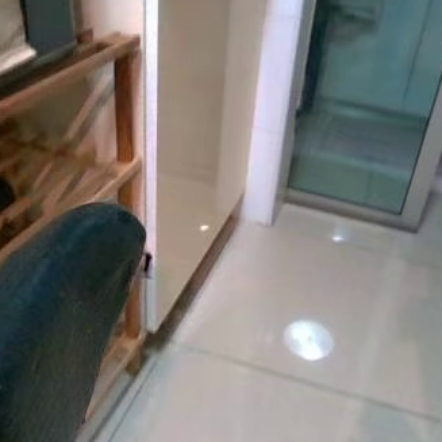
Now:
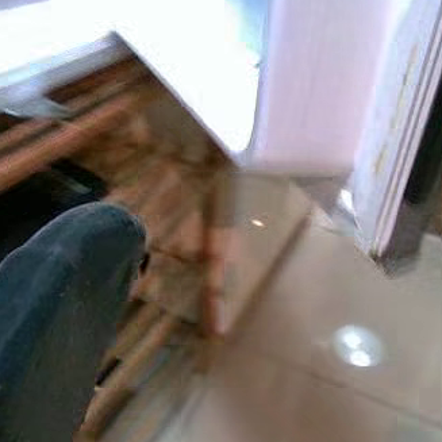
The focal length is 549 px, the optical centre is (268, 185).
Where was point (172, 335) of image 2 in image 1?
hidden
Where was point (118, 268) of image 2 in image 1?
on the gripper
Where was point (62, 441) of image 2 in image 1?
on the gripper
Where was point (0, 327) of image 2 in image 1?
on the gripper
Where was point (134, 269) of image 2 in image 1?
on the gripper
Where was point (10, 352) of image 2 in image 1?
on the gripper
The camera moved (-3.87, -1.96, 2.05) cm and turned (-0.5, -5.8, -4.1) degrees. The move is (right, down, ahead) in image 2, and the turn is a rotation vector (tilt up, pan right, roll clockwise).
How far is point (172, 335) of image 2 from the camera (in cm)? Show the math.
In image 1: hidden, so can't triangulate
Depth ≈ 88.6 cm
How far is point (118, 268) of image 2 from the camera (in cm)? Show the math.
In image 1: it moves with the camera, so can't triangulate
Depth ≈ 9.3 cm
